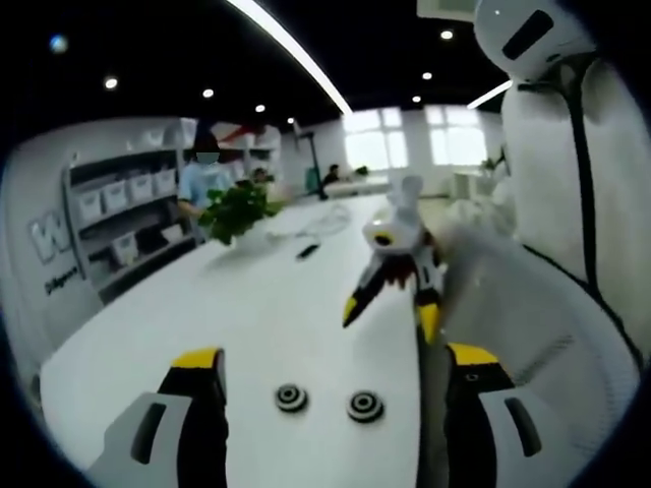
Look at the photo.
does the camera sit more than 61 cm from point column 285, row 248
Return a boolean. true
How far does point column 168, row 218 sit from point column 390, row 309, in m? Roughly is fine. 3.02 m
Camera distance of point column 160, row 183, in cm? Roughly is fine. 168 cm
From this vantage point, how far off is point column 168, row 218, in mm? 2284 mm
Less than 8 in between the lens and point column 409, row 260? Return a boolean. false
